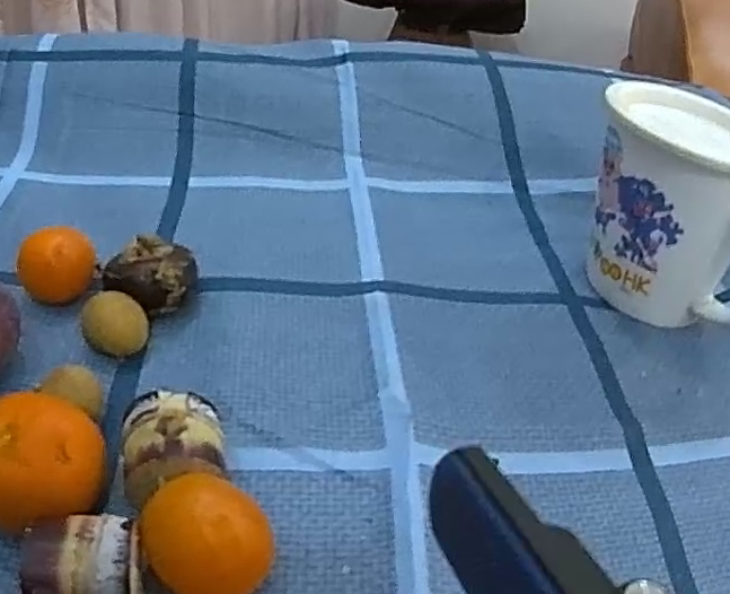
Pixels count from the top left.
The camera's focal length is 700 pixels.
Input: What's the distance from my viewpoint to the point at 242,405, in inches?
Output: 10.0 inches
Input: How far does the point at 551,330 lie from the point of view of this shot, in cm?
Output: 32.1 centimetres
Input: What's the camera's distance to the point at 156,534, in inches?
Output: 6.8 inches
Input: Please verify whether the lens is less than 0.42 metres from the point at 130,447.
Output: Yes
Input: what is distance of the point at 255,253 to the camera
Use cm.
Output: 33.9 centimetres
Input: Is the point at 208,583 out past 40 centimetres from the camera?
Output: No
